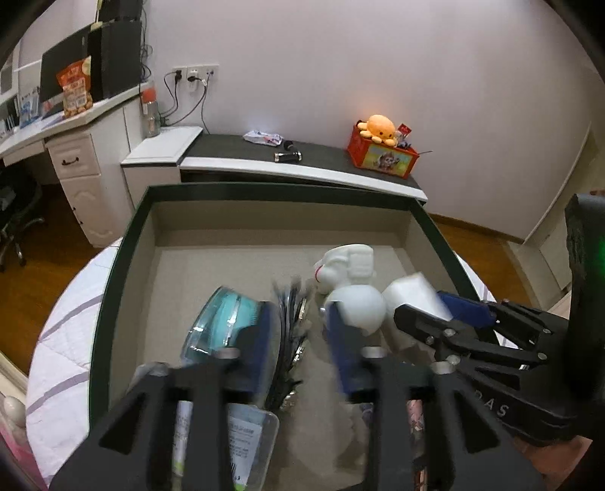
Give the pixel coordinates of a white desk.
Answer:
(75, 151)

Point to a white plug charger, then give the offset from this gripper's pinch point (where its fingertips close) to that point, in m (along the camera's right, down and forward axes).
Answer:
[416, 291], offset (0.086, -0.005, 0.020)

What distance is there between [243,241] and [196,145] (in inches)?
39.12

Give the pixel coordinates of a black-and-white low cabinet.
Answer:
[302, 166]

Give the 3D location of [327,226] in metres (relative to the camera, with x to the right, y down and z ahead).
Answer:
(0.031, -0.024, 0.236)

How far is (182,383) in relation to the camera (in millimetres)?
62

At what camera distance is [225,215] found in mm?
208

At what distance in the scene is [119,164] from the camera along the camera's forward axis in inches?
29.89

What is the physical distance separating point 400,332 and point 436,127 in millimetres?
1453

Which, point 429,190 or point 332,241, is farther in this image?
point 429,190

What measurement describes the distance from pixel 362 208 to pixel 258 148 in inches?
37.12

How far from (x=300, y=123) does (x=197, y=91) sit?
22.82 inches

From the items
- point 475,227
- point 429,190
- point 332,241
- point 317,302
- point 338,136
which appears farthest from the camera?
point 475,227

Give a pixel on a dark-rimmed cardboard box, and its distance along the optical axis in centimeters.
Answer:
(113, 272), 11.8 centimeters

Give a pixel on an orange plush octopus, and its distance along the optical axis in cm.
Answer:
(380,130), 94.2 cm

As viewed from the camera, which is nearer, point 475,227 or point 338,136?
point 338,136

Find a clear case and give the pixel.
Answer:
(223, 317)

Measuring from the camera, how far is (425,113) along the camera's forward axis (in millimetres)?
1035

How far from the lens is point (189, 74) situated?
0.821m

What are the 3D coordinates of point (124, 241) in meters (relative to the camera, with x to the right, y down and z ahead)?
(-0.125, -0.005, 0.134)

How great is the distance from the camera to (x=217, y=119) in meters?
1.045

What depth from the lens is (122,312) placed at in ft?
0.400

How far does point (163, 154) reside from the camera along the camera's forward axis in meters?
0.834
